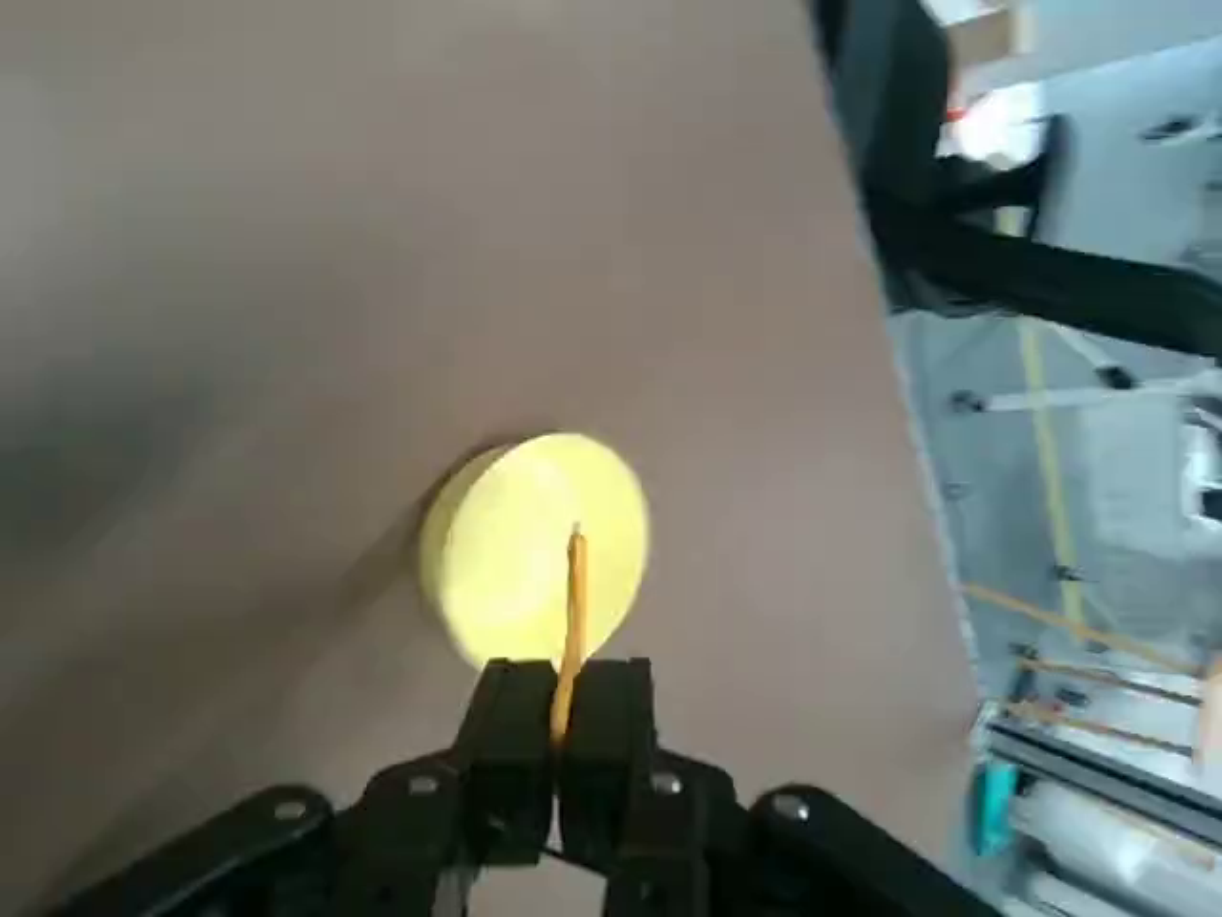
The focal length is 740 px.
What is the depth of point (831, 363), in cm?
55.8
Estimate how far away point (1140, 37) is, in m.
1.549
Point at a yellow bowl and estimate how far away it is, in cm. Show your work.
Position in the image: (499, 524)
Edges: (420, 555), (645, 543)
Size in the image = √((645 - 420)² + (555 - 543)²) = 225 px
Physical size ≈ 11.6 cm
Distance = focal length · physical size / size in the image = 740 · 11.6 / 225 = 38.2 cm
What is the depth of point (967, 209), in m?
1.147
